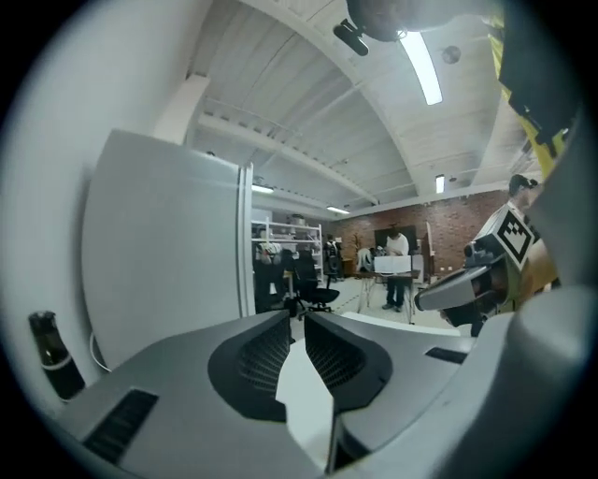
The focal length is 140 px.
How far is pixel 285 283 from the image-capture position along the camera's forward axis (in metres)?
2.514

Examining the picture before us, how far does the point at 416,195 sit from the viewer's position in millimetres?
3723

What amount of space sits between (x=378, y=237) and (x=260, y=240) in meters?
3.526

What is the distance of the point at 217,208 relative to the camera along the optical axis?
44.8cm

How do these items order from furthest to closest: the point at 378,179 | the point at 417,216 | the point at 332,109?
the point at 417,216
the point at 378,179
the point at 332,109

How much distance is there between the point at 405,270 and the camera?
1.844 meters

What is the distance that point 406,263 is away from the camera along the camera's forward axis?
6.132ft

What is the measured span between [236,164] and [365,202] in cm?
420.6

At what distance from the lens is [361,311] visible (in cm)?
238.9

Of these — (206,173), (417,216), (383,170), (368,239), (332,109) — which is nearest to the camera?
(206,173)

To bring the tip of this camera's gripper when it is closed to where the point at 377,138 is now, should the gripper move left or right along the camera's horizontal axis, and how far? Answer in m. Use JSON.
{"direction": "right", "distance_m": 1.298}

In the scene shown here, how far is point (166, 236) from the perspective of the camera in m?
0.321

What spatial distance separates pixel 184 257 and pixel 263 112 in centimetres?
205.3

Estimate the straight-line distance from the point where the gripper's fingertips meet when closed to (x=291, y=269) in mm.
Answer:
2494

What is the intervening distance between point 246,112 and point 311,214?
11.821ft

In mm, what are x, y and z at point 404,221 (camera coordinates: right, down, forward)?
(3366, -601, 3888)

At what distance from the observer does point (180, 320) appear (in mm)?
320

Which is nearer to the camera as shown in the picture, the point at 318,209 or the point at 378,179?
the point at 378,179

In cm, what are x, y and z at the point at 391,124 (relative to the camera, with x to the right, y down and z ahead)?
(122.9, -151.4, 135.2)

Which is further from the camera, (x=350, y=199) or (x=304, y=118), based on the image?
(x=350, y=199)

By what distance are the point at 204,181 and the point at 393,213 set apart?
5.127 meters

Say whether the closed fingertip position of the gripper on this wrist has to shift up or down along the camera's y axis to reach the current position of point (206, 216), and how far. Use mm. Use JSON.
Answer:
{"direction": "up", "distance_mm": 131}

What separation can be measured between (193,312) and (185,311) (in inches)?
1.06

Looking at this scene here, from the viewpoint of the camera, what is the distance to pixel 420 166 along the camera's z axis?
2.428 metres

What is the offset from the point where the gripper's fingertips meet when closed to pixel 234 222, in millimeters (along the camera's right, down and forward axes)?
(-243, -120, 389)

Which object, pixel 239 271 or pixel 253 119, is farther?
pixel 253 119

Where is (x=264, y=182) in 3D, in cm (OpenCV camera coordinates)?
(-84.4, -145.0, 339.8)
